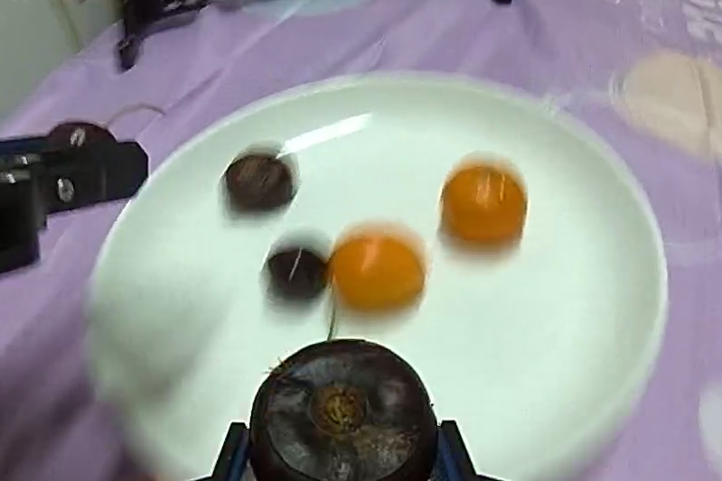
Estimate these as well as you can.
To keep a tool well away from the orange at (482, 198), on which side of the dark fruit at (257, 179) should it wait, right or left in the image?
left
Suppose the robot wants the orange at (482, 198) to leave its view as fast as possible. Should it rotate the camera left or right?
left
